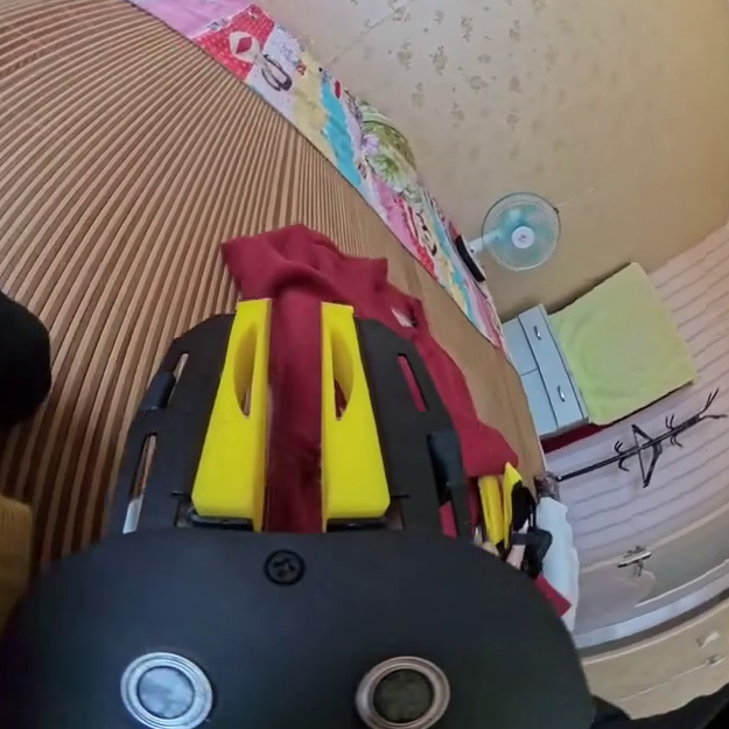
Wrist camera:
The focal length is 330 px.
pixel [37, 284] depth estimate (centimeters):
12.4
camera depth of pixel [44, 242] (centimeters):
12.9
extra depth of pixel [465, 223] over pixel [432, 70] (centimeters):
80.7
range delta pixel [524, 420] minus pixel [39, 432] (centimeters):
116.3
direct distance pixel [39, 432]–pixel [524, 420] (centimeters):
143.2
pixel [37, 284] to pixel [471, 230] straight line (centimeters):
215.6
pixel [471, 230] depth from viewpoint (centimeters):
192.8
